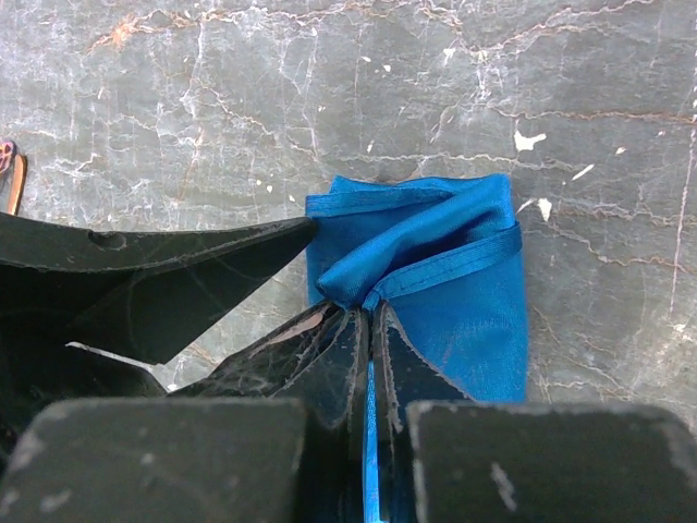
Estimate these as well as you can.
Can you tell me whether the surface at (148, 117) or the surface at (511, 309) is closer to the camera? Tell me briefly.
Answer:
It looks like the surface at (511, 309) is nearer.
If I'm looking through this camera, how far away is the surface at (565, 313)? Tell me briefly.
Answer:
Around 16.5 centimeters.
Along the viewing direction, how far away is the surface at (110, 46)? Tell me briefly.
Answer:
Somewhere near 27.4 centimeters.
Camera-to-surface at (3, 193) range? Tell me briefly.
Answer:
34.1 centimeters, roughly.
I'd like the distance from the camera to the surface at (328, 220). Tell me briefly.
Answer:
Roughly 18.5 centimeters from the viewpoint.
